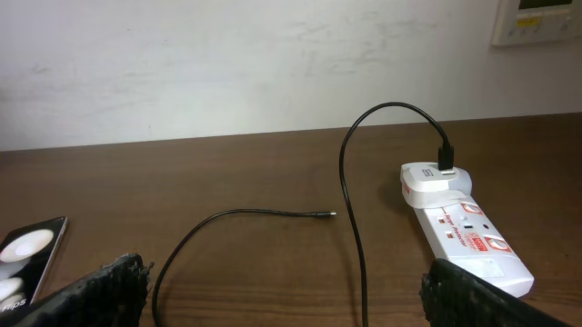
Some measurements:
Input: Find the distance between the white wall at (272, 63) and the camera.
1: 27.7 centimeters 2: 13.6 centimeters 3: 56.4 centimeters 4: 6.7 centimeters
Output: 3
Input: Find the distance between point (387, 109) and the camera.
1: 91.3 centimeters 2: 39.5 centimeters 3: 26.0 centimeters 4: 60.1 centimeters
Output: 4
Input: Find the distance between point (296, 45) and the camera.
1: 54.7 centimeters 2: 110.9 centimeters
Output: 1
Input: Find the distance between point (241, 84) and the camera.
1: 58.7 centimeters 2: 253.0 centimeters 3: 121.9 centimeters
Output: 1
Input: Find the distance between point (538, 31) and the camera.
1: 50.7 centimeters 2: 33.3 centimeters
Output: 1
